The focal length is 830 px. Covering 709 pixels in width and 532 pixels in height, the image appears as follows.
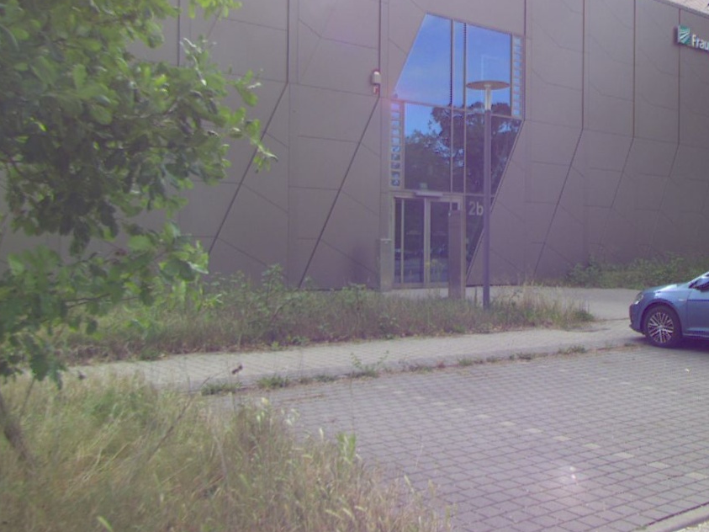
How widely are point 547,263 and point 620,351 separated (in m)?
14.3

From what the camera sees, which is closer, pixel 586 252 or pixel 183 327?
pixel 183 327

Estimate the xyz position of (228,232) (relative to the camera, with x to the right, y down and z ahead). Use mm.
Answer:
(-2823, -736, 19498)

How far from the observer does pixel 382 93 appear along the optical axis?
71.9 ft

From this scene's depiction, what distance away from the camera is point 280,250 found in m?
20.3

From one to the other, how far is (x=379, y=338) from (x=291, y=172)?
8.79 metres

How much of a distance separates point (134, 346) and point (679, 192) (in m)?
24.2

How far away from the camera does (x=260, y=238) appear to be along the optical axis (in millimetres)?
19971

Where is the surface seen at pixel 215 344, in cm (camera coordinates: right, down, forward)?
(-178, 98, 1119)

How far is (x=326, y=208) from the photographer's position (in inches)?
826

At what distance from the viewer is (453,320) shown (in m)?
13.7

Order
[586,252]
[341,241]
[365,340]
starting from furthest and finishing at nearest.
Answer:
1. [586,252]
2. [341,241]
3. [365,340]

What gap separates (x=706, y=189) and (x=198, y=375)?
87.0 feet

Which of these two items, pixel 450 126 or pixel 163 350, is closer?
pixel 163 350

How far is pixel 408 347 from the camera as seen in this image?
38.1 ft

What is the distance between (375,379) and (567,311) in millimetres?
7220

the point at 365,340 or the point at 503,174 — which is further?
the point at 503,174

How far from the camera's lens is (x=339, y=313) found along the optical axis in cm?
1251

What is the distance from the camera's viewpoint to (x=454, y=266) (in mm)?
19190

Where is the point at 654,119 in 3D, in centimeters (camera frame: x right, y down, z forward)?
(1067, -499, 2864)

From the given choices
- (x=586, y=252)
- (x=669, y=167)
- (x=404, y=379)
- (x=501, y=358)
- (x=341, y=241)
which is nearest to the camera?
(x=404, y=379)

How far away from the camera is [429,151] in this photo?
49744mm

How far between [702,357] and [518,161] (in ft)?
47.1
